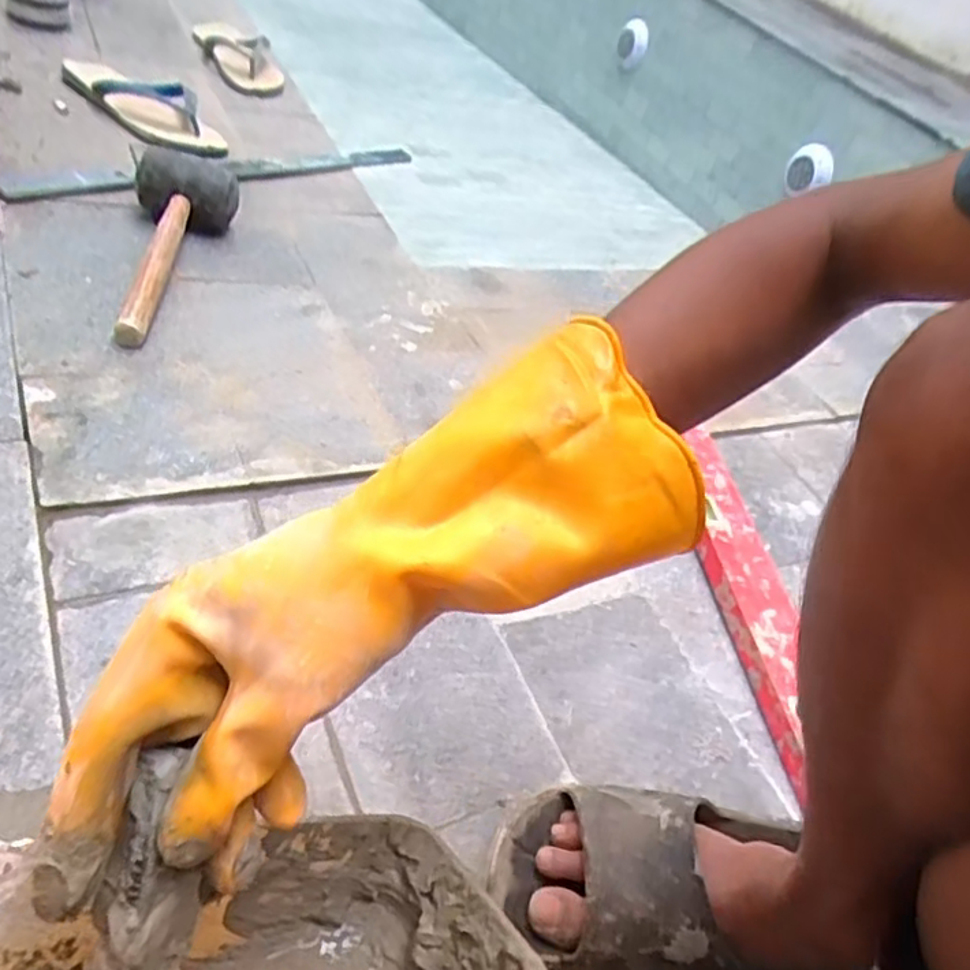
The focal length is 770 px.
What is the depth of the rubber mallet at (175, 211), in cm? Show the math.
Endpoints: (164, 147), (136, 349)
Real size ≈ 20.6 cm
Size in pixels = √((164 − 136)² + (349 − 147)²) = 204 px
Distance = focal length × real size ÷ size in pixels = 770 × 20.6 ÷ 204 = 77.8 cm
